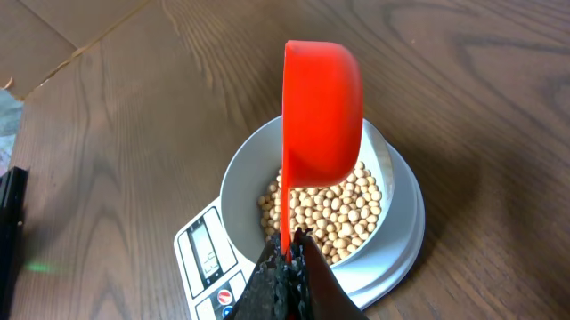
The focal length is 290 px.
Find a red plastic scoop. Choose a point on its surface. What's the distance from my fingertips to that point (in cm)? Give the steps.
Where the fingertips would meet: pixel (281, 264), depth ≈ 9.5 cm
Red plastic scoop: pixel (321, 72), depth ≈ 8.9 cm
Ahead = object depth - fingertip depth = 8.9 - 9.5 = -0.6 cm
Right of the fingertips ≈ 1.2 cm
Down from the fingertips ≈ -6.2 cm
Straight-line distance = sqrt(ahead^2 + right^2 + down^2) = sqrt((-0.6)^2 + 1.2^2 + (-6.2)^2) = 6.3 cm
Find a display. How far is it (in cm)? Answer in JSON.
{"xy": [207, 254], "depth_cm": 27.0}
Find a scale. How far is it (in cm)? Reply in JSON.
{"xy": [216, 270], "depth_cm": 25.7}
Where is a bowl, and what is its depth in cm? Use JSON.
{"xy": [254, 165], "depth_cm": 23.3}
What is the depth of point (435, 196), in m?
0.23
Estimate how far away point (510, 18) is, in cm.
29.0
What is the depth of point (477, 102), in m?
0.26
